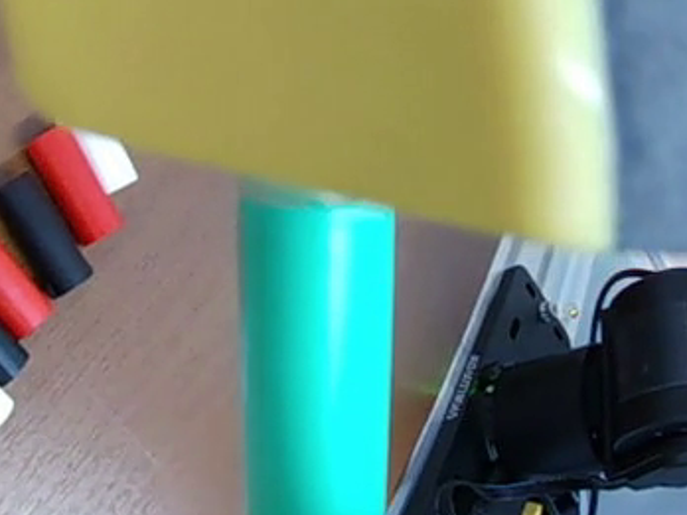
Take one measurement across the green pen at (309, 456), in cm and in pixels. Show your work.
True size ~ 1.4 cm
Opposite edges: (245, 456), (389, 456)
Apparent size = 389 - 245 = 144 px
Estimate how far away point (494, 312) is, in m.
0.43
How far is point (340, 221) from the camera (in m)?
0.07
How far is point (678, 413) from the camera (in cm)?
29.0
